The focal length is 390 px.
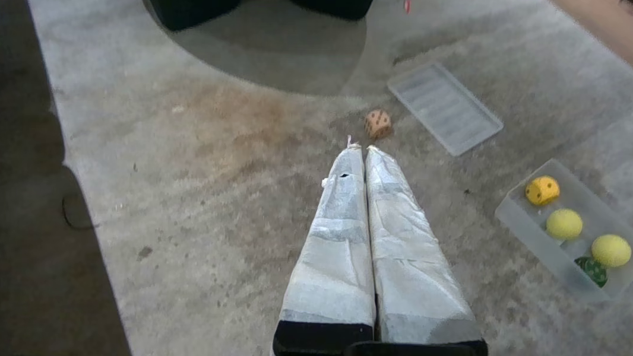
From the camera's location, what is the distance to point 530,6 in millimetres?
1299

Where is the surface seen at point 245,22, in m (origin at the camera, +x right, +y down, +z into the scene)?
(-0.200, -0.436, 1.087)

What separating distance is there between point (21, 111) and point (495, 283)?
3.534 feet

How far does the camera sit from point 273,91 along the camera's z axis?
0.964 meters

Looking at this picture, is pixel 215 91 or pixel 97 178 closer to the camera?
pixel 97 178

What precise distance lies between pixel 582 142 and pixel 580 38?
0.470m

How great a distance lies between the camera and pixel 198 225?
764 millimetres

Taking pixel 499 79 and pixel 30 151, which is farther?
pixel 499 79

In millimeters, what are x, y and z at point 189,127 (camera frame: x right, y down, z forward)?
(-288, -113, 881)

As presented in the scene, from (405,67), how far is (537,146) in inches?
15.76

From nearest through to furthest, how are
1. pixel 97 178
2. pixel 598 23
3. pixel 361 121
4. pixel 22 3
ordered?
pixel 97 178 < pixel 361 121 < pixel 22 3 < pixel 598 23

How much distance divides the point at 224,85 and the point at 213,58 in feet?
0.326

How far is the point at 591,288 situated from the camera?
2.439ft

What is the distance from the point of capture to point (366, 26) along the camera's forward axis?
3.736 ft

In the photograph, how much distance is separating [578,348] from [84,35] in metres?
1.325

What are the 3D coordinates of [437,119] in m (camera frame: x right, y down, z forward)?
(0.305, -0.148, 0.968)

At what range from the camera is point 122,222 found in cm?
75.1

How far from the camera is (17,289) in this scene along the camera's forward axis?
2.197 ft

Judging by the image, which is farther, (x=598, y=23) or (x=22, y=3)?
(x=598, y=23)

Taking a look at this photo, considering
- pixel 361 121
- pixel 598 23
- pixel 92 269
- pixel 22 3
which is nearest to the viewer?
pixel 92 269

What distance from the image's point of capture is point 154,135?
0.862m

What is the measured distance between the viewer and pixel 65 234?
0.728 m

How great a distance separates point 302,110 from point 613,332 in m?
0.803
